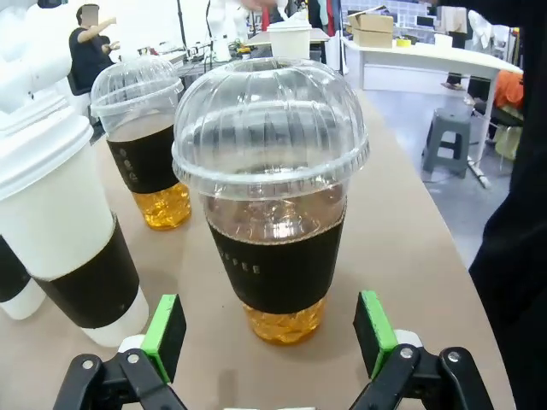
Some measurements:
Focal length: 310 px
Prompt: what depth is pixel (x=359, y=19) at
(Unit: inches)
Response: About 53.1in.

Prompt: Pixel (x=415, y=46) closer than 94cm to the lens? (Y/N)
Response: N.

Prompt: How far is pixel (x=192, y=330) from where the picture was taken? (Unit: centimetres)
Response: About 22.3cm.

